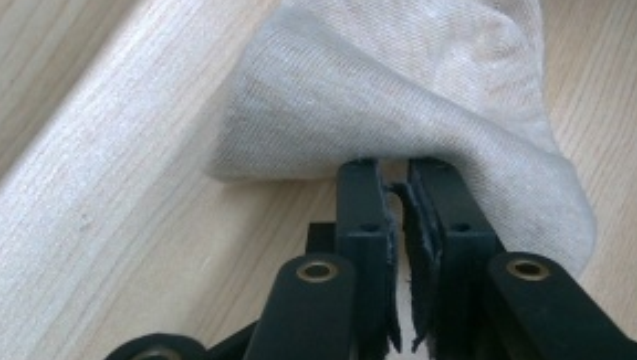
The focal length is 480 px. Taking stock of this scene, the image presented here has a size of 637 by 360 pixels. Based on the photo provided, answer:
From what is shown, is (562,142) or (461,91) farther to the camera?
(562,142)

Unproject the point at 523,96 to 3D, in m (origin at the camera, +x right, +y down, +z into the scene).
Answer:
(0.051, -0.021, 0.116)

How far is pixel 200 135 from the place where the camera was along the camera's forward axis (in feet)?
0.440

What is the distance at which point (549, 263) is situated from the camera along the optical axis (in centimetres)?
6.7

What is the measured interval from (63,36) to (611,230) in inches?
6.57

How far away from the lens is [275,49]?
9.2cm

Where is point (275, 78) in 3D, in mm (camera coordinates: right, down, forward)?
(-8, -19, 92)

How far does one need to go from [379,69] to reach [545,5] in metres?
0.095

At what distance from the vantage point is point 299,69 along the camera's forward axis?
0.092m

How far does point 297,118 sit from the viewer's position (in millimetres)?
94

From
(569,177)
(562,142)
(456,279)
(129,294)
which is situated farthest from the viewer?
(562,142)

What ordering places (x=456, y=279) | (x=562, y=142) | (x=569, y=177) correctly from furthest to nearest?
(x=562, y=142) > (x=569, y=177) > (x=456, y=279)

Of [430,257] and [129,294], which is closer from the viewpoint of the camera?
[430,257]

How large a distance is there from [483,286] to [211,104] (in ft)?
0.297

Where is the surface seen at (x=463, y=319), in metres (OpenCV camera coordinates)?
(0.025, 0.024, 0.078)

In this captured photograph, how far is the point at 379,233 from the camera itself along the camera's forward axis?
0.256 ft

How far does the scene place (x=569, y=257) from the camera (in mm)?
94

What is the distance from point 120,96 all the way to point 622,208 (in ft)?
0.494

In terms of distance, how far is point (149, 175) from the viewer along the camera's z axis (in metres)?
0.130

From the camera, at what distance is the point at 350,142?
3.77 inches

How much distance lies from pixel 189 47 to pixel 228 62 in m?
0.012

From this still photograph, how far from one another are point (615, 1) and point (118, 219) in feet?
0.565

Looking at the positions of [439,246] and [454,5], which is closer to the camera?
[439,246]
